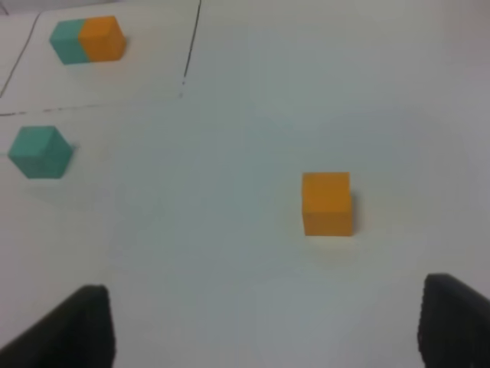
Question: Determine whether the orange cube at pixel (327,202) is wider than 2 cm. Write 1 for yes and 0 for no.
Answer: 1

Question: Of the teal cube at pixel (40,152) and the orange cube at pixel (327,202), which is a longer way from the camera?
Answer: The teal cube.

